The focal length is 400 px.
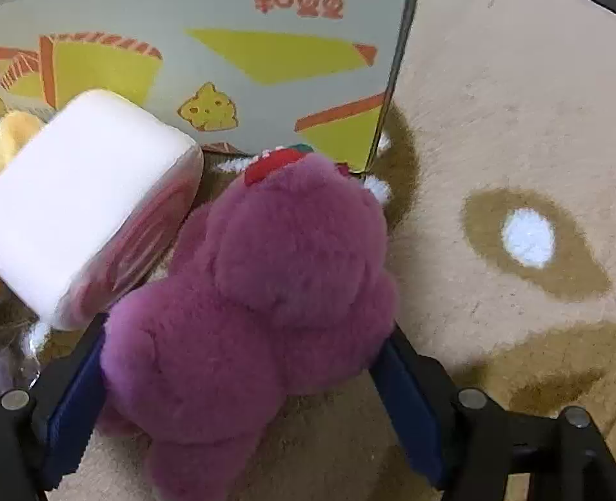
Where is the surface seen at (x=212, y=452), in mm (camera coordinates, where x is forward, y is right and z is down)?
(94, -23, 54)

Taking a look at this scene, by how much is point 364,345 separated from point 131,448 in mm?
97

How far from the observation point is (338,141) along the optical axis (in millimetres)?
146

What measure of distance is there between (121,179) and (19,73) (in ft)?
0.272

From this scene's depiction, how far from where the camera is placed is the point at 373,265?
102mm

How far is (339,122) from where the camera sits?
0.136 m

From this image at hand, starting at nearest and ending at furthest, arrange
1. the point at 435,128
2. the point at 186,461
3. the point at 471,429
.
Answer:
the point at 471,429, the point at 186,461, the point at 435,128

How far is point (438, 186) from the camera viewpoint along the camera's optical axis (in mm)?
166

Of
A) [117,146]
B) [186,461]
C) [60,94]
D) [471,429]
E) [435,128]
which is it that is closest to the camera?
[471,429]

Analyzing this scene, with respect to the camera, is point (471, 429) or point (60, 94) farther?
point (60, 94)

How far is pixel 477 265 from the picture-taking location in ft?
0.504

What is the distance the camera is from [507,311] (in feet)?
0.482

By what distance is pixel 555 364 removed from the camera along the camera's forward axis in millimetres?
139

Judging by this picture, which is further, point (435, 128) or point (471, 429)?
point (435, 128)

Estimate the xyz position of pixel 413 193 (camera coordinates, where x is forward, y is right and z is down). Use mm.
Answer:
(164, 45, -23)

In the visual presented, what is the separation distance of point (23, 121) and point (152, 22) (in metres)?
0.091

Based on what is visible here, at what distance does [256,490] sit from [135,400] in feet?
0.217

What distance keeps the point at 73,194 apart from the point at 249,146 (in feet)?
0.244

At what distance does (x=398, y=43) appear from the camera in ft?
0.326

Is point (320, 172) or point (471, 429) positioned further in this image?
point (320, 172)

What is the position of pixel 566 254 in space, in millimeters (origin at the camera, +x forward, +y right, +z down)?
(156, 120, 5)

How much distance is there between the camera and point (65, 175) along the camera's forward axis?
10.6cm

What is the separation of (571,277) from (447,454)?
12.6 centimetres
